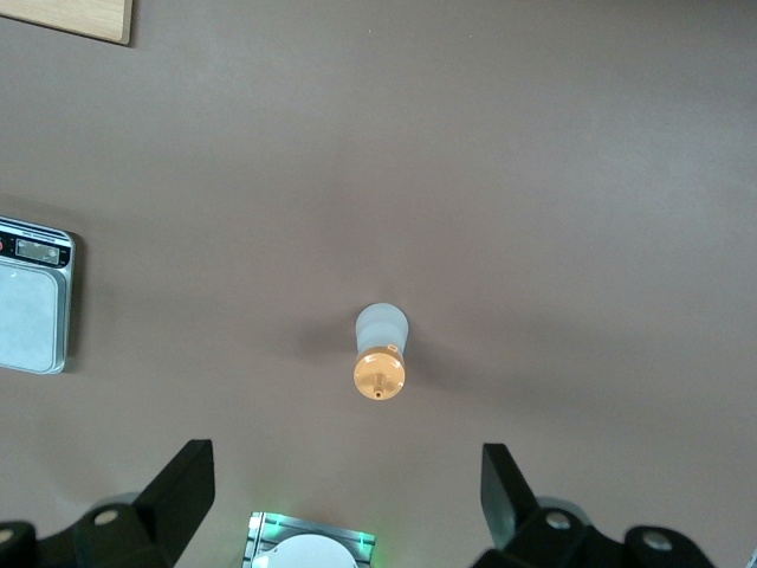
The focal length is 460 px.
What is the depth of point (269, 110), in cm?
55.8
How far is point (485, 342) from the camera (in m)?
0.630
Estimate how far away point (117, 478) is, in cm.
69.1
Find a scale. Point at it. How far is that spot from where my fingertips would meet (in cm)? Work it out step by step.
Where the fingertips would meet: pixel (351, 452), depth ~ 16.4 cm
Scale: pixel (36, 251), depth ~ 58.4 cm
Ahead = object depth - fingertip depth = 58.4 - 16.4 = 42.0 cm
Right of the fingertips ~ -43.4 cm
Down from the fingertips ~ -10.4 cm
Straight-line distance = sqrt(ahead**2 + right**2 + down**2) = sqrt(42.0**2 + (-43.4)**2 + (-10.4)**2) = 61.3 cm
